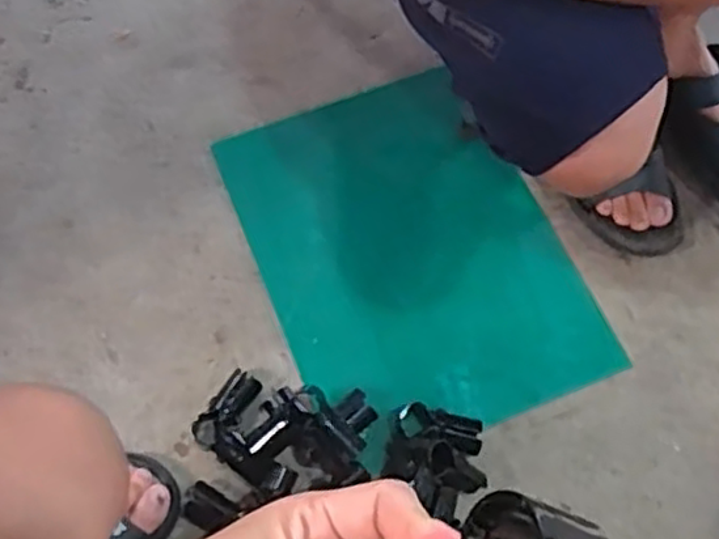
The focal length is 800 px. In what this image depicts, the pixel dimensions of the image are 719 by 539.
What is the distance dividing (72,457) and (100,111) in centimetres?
61.6

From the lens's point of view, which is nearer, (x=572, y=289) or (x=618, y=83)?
(x=618, y=83)

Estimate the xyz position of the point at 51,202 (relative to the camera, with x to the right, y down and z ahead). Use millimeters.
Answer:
(-347, -76, 869)

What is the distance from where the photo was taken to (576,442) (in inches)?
32.88

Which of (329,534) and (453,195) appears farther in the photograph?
(453,195)

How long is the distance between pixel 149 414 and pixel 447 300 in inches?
12.96

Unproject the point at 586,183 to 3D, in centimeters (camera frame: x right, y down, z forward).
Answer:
(15.2, -6.0, 55.2)

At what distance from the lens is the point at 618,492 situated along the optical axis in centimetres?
82.2

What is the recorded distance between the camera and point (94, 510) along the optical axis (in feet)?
1.265

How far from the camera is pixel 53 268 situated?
0.842 meters

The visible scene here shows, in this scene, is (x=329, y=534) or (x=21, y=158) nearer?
(x=329, y=534)

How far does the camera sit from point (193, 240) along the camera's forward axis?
0.862 m

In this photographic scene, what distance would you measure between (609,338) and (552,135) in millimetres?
403

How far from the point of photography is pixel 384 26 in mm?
980

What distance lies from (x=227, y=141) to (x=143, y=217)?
13.1cm

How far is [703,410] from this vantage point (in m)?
0.840

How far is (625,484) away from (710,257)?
26.8 centimetres

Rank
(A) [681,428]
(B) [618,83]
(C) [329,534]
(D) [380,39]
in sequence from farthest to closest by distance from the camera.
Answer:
(D) [380,39] → (A) [681,428] → (B) [618,83] → (C) [329,534]

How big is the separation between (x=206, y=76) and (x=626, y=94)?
0.575 metres

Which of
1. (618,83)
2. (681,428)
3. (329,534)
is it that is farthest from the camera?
(681,428)

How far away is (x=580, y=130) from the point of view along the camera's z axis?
49.9cm

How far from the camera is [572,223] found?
899 mm

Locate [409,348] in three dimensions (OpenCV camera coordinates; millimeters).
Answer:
(49, 79, 852)
